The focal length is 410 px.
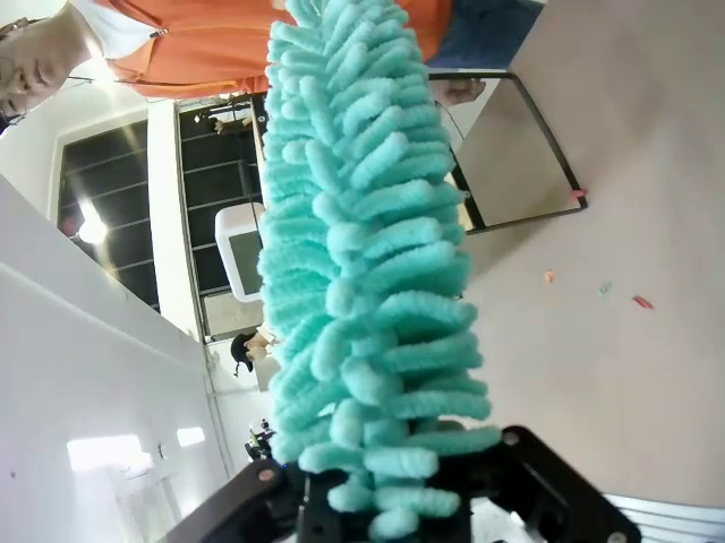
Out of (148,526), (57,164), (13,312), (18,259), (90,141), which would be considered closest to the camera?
(13,312)

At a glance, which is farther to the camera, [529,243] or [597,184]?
[529,243]

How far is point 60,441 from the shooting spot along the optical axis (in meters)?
1.715

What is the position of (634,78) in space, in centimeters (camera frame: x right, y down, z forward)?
(26.4, -19.5, 29.5)

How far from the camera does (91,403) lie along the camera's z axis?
221.9cm

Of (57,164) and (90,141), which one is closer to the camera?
(57,164)

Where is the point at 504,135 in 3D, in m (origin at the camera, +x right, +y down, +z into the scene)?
(0.203, -0.207, 0.532)

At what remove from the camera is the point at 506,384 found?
0.687 meters

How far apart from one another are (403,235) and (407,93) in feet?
0.154

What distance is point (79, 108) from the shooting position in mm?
5107

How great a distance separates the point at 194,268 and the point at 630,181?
647.5cm

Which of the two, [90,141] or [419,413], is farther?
[90,141]

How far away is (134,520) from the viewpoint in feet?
7.138

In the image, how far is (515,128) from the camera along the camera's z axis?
0.504 m

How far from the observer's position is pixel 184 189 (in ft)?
20.540

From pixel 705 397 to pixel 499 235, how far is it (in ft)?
1.314

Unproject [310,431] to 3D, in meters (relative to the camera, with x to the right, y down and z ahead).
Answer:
(-0.014, 0.040, 0.102)

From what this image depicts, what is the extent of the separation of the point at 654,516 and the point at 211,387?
6214mm

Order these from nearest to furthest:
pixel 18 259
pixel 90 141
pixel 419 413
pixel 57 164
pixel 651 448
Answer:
pixel 419 413 < pixel 651 448 < pixel 18 259 < pixel 57 164 < pixel 90 141

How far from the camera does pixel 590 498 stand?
0.251 ft

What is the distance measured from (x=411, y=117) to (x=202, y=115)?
301.60 inches

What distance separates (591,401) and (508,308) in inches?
8.63

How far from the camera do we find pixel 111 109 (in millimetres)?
5666
